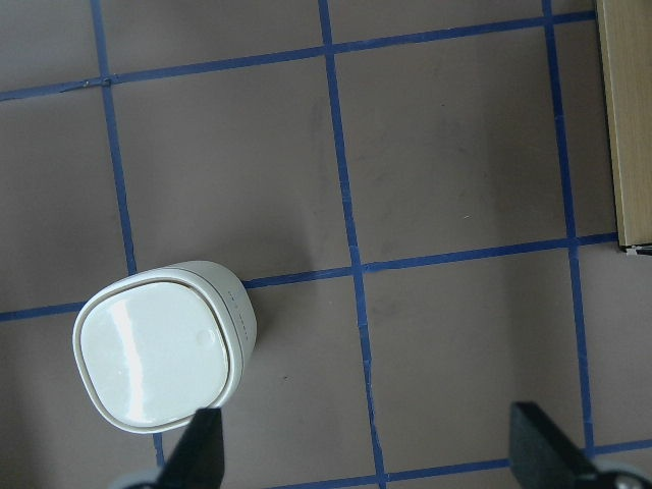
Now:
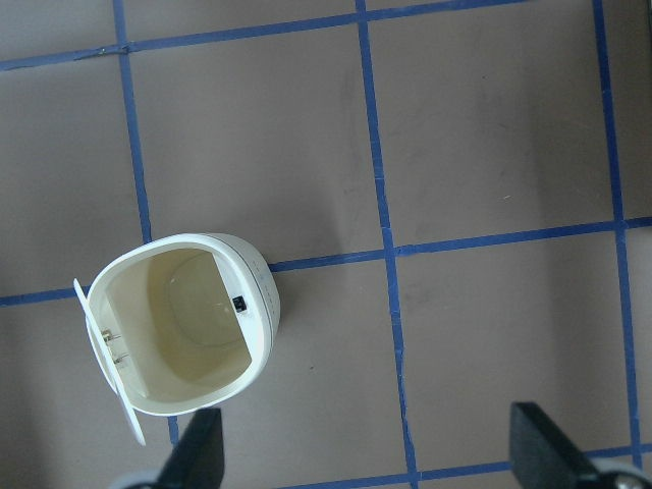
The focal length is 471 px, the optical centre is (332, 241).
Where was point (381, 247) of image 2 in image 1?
[349, 264]
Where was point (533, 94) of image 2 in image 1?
[490, 120]
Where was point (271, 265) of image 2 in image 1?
[246, 282]
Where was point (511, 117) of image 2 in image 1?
[470, 142]
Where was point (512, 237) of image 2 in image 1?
[472, 254]
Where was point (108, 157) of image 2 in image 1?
[93, 182]
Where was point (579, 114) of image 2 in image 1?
[533, 139]
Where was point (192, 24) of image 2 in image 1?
[169, 58]
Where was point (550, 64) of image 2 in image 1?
[506, 92]
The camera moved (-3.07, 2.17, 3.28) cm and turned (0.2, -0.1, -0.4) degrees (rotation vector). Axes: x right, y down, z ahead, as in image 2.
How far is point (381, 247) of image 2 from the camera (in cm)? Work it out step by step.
Same point in image 1: (349, 264)
Lens distortion: small
Corrected for the turn = (349, 264) rotated by (-0.2, 0.1, 0.4) degrees = (350, 266)
Disparity in x = 350 - 381 = -31 px
Pixels from centre = 350 - 332 = 18 px
Depth = (focal length * move right - pixels from centre * move ahead) / disparity = (471 * (-3.07) - 18 * 3.28) / (-31) = (-1445.97 - 59.04) / (-31) = -1505.01 / (-31) = 48.5 cm
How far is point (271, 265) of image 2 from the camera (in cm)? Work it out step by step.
Same point in image 1: (246, 282)
Lens distortion: small
Corrected for the turn = (246, 282) rotated by (-0.2, 0.1, 0.4) degrees = (247, 283)
Disparity in x = 247 - 271 = -24 px
Pixels from centre = 247 - 332 = -85 px
Depth = (focal length * move right - pixels from centre * move ahead) / disparity = (471 * (-3.07) - (-85) * 3.28) / (-24) = (-1445.97 - (-278.8)) / (-24) = -1167.17 / (-24) = 48.6 cm
